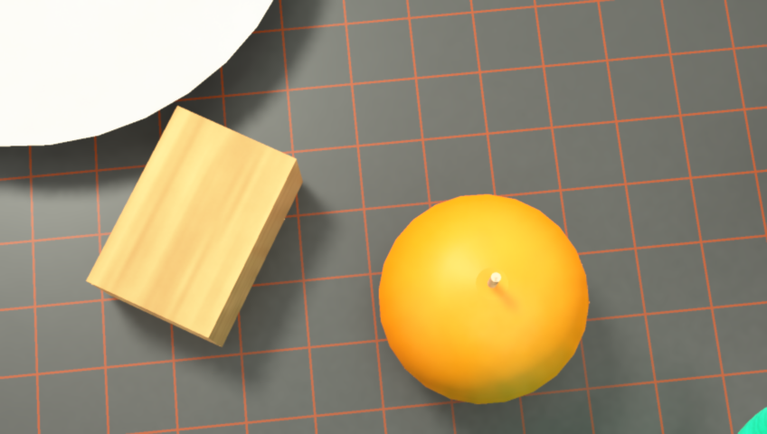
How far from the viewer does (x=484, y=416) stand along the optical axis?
1.111 feet

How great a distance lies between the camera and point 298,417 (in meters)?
0.34

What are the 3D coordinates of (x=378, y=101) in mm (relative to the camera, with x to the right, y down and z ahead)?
(-2, -38, 360)

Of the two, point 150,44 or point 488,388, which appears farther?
point 150,44

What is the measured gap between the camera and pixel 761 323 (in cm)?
34.5

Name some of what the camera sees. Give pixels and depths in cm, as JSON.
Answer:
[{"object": "block", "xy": [198, 226], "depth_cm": 32.3}]

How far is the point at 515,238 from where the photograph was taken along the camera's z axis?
0.974 feet

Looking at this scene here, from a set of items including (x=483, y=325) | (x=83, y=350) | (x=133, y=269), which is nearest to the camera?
(x=483, y=325)

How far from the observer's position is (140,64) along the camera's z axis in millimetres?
349

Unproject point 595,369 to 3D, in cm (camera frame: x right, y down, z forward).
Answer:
(6.6, 4.7, 34.2)

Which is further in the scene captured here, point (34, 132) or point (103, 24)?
point (103, 24)

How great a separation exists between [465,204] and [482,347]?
0.04m

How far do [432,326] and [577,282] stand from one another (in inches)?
1.67

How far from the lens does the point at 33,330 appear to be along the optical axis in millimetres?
344

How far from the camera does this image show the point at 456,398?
1.012 feet

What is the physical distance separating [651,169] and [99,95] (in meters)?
0.18

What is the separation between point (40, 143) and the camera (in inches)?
13.19

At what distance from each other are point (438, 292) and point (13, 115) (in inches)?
5.78
